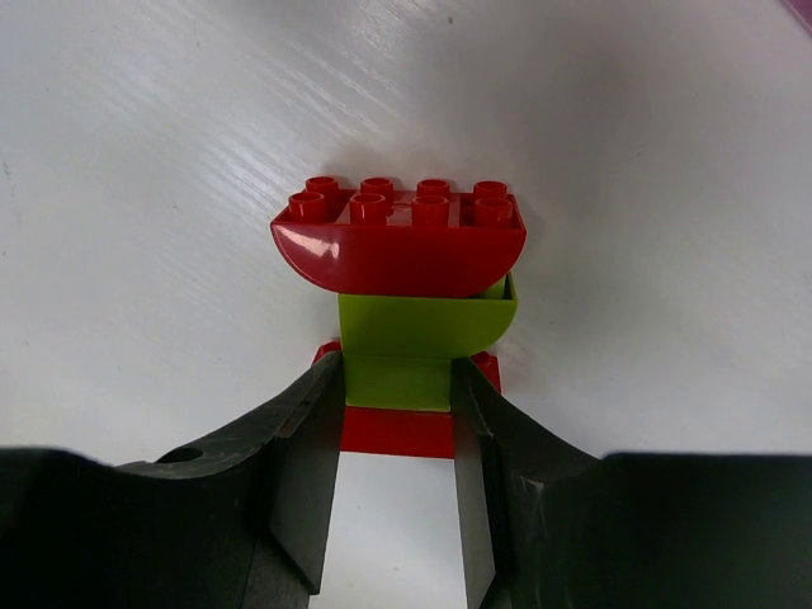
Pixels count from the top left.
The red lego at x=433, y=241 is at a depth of 4.8 inches.
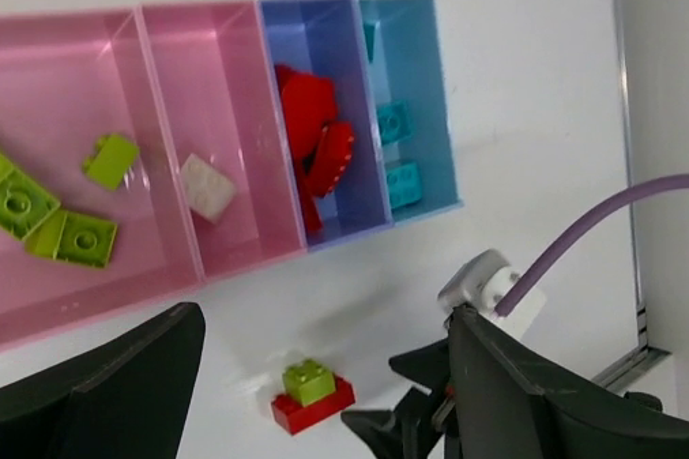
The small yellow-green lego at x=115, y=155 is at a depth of 13.0 inches.
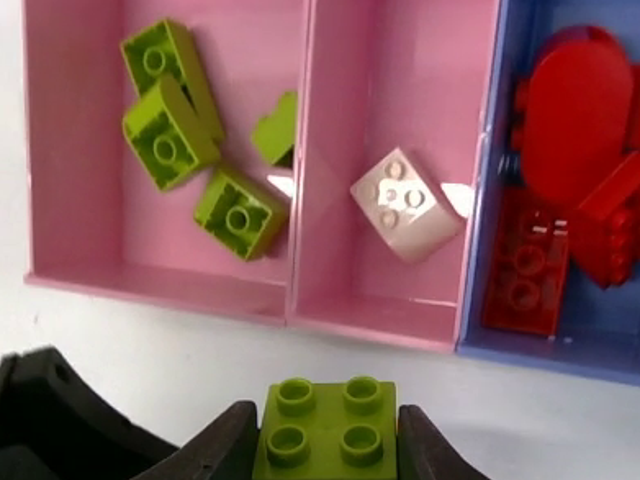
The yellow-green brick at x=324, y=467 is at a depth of 5.3 inches.
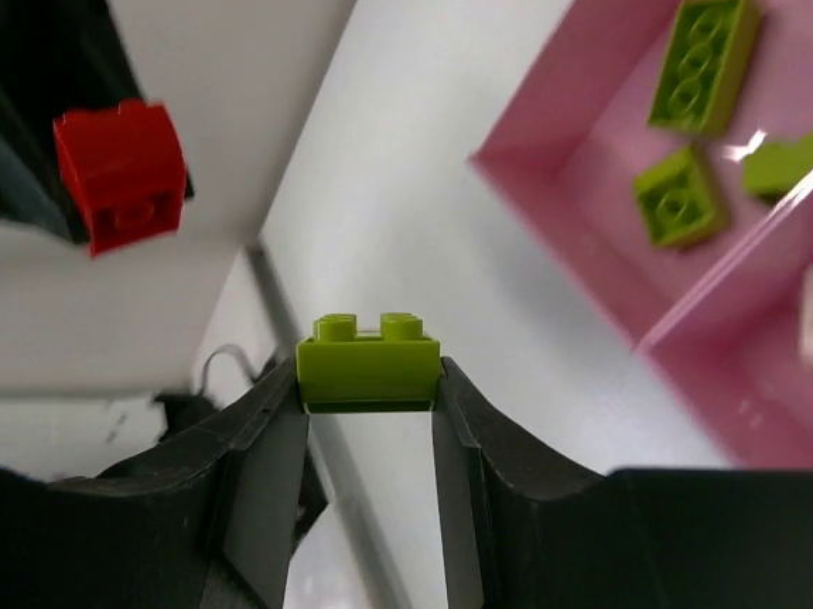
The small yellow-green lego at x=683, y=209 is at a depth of 10.4 inches.
